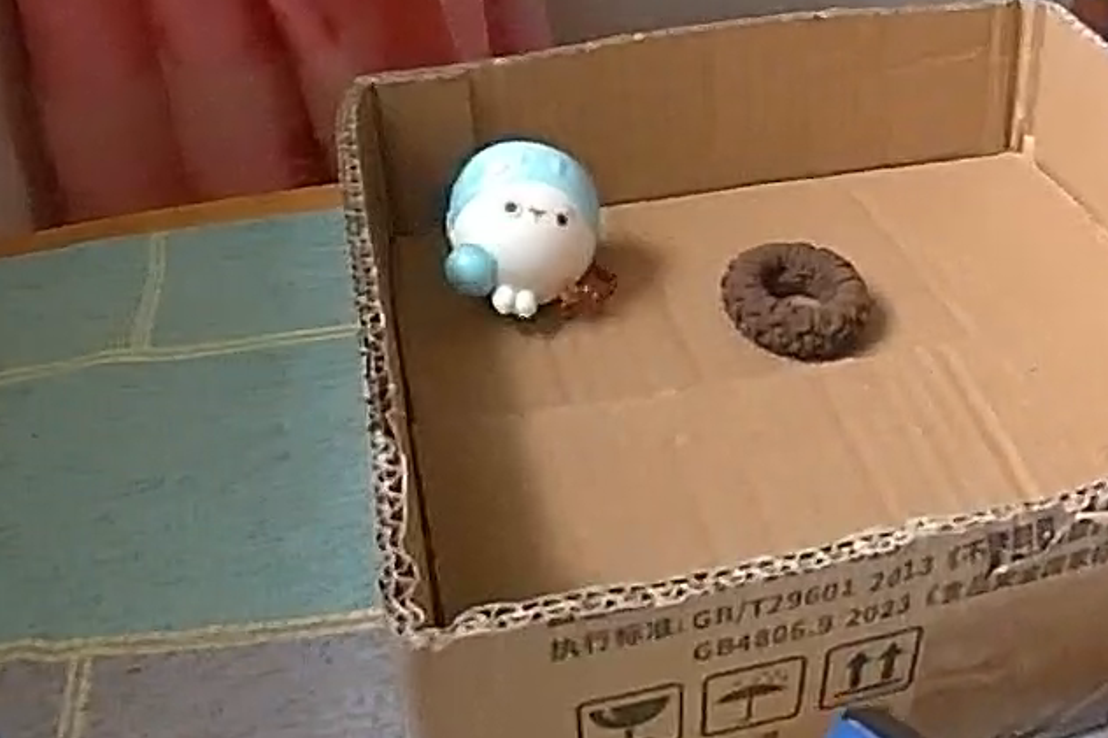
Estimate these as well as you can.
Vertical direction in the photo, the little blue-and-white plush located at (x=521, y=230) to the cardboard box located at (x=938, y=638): down.
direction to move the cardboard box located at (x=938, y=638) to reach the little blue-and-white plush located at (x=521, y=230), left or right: left
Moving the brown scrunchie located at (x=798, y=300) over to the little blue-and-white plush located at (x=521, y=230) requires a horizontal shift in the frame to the left.
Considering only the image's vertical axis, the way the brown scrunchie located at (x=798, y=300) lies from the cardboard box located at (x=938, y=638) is up.
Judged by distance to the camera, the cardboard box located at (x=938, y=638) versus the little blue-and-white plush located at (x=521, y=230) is closer.
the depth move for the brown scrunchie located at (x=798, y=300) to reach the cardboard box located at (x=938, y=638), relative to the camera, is closer
